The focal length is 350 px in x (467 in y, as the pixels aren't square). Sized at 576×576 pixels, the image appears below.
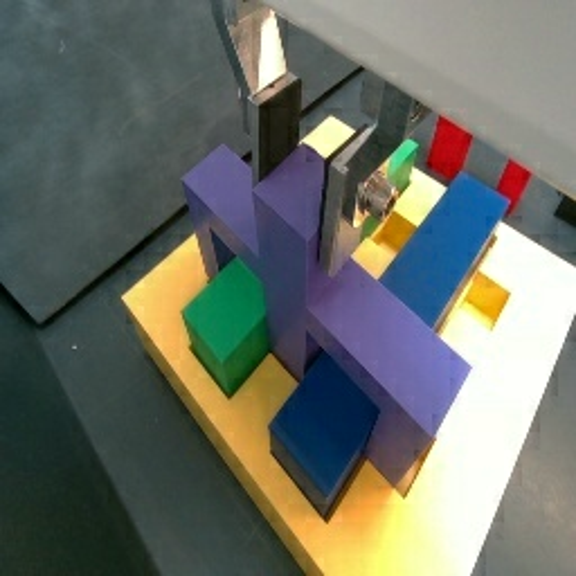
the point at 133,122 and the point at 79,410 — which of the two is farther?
the point at 133,122

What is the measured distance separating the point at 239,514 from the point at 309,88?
370 mm

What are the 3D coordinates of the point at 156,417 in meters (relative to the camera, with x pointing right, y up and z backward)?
(-0.091, -0.069, -0.255)

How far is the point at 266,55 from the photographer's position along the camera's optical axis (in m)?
0.127

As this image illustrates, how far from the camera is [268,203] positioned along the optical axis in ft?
0.452

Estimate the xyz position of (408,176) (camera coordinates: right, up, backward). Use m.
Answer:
(0.102, 0.068, -0.280)

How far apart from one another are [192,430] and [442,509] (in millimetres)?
162

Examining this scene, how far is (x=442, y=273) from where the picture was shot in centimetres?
21.0

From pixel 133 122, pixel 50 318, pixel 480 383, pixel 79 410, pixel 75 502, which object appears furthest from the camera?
pixel 133 122

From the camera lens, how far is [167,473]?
0.236 m

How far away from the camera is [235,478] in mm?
233

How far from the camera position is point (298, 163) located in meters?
0.148

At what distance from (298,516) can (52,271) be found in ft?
0.831

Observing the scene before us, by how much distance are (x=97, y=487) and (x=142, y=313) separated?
0.084 meters

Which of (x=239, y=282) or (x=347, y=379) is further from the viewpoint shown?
(x=239, y=282)

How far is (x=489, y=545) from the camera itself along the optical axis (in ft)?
0.696

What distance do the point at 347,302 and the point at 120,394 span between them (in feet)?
0.636

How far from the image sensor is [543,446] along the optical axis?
0.788 ft

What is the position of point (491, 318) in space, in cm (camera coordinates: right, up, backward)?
(15.4, -1.5, -25.5)

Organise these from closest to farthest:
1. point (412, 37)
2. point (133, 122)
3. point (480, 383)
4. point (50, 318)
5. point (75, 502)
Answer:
point (412, 37)
point (75, 502)
point (480, 383)
point (50, 318)
point (133, 122)

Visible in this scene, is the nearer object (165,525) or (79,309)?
(165,525)

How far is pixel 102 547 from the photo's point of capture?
17.8cm

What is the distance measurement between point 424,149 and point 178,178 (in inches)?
10.84
